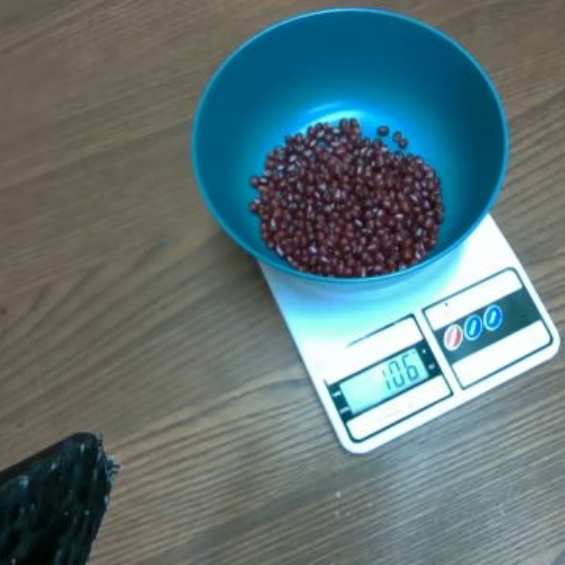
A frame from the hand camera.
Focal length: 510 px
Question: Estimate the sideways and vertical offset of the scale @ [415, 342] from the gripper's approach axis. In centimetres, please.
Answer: right by 3.7, then down by 10.1

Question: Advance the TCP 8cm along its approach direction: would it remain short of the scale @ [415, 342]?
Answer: Yes.

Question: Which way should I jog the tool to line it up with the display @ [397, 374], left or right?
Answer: right

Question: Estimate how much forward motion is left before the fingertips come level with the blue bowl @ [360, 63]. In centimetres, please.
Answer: 28.0

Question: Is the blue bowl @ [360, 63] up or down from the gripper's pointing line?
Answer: up

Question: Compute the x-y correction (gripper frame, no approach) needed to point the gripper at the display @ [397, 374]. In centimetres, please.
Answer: right by 2.6, then down by 11.6

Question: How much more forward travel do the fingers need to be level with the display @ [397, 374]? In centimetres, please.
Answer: 18.7

